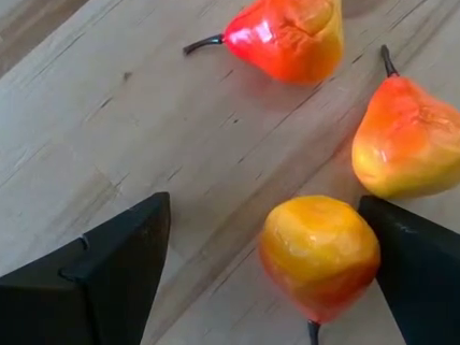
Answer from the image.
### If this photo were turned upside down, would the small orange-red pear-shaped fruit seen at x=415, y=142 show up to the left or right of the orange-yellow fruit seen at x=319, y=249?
left

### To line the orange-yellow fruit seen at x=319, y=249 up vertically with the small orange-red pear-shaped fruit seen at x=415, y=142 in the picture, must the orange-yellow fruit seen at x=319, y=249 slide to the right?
yes

